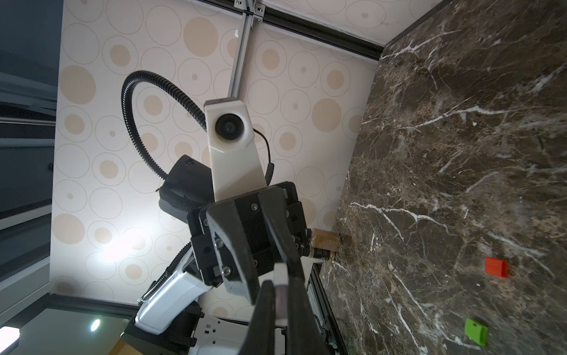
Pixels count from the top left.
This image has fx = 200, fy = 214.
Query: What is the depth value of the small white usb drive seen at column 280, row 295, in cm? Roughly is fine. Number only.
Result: 9
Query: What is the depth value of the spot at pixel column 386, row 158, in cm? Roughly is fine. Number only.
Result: 46
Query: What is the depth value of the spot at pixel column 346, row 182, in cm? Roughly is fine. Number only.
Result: 64
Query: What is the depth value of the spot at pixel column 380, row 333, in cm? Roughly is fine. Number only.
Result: 37
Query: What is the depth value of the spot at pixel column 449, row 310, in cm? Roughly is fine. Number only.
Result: 26
